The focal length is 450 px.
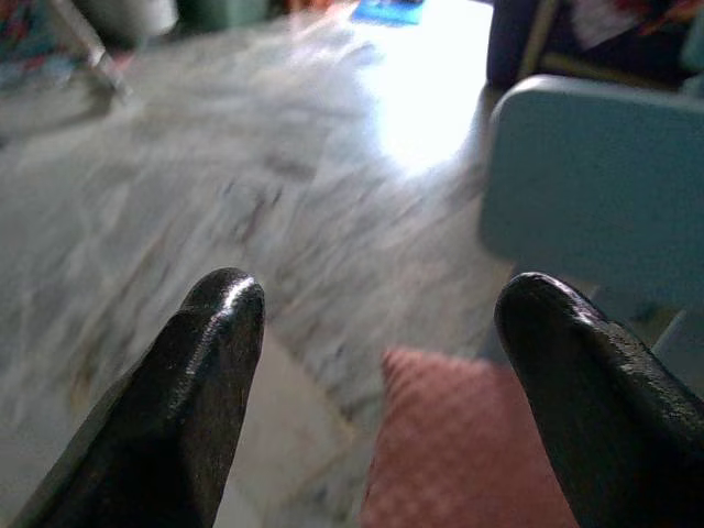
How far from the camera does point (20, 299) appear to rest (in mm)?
1022

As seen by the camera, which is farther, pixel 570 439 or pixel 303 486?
pixel 303 486

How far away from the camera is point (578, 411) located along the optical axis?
0.07m

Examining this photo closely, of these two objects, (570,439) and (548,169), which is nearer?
(570,439)

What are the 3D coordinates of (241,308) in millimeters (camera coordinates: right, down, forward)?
(-22, 8, 87)

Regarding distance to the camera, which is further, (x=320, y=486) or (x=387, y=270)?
(x=387, y=270)

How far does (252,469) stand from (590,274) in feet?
2.21

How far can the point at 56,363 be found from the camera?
3.034 ft

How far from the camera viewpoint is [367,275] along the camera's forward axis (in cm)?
112.3

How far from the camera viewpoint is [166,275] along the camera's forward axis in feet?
3.58

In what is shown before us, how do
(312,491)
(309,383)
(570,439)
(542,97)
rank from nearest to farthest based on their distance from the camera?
(570,439), (542,97), (312,491), (309,383)

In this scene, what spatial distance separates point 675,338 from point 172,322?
1.951 ft

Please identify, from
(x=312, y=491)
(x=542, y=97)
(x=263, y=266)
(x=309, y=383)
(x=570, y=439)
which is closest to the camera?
(x=570, y=439)

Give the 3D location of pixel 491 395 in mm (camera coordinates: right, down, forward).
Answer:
(157, 148, 508)

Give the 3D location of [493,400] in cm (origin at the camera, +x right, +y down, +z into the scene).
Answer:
(15.8, 15.3, 50.2)

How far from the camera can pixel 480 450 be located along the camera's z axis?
461 millimetres

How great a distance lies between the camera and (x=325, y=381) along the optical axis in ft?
3.06

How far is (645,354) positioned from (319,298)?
1011mm

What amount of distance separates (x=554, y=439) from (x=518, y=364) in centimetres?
1.9

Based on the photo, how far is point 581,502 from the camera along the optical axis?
73 mm

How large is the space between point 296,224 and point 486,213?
80.5cm

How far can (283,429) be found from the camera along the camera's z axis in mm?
869

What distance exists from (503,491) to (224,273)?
1.430ft
